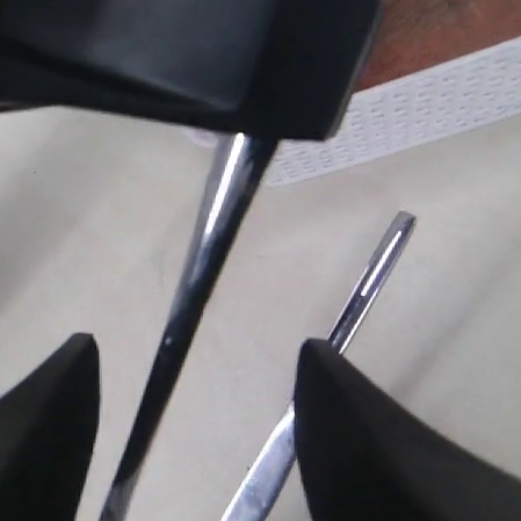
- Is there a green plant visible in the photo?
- No, there is not.
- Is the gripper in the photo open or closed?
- It is open.
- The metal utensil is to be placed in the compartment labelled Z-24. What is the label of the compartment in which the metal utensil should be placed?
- The metal utensil should be placed in the compartment labelled Z-24.
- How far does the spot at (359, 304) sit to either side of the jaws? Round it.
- right 9 cm
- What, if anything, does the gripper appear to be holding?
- The gripper does not appear to be holding anything.
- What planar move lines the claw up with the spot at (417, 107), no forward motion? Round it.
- right 11 cm / up 4 cm
